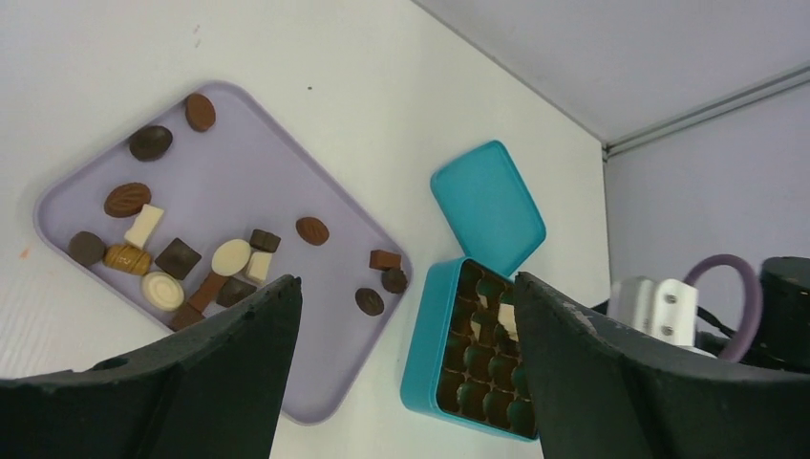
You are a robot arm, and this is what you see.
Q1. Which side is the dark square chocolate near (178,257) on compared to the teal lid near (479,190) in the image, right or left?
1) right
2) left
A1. 2)

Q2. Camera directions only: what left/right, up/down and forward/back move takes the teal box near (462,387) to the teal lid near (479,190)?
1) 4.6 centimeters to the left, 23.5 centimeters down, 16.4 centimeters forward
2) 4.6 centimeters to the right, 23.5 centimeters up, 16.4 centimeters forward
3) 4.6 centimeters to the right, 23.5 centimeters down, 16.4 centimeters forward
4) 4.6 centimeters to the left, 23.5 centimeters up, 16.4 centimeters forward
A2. 2)

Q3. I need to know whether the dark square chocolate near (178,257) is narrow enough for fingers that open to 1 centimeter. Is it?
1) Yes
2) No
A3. 2)

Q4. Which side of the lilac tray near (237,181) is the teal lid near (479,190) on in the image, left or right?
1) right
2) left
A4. 1)

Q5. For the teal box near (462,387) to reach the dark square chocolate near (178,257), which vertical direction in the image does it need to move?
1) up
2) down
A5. 1)

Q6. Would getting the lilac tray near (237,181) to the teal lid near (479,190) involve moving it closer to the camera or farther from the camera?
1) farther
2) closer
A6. 1)

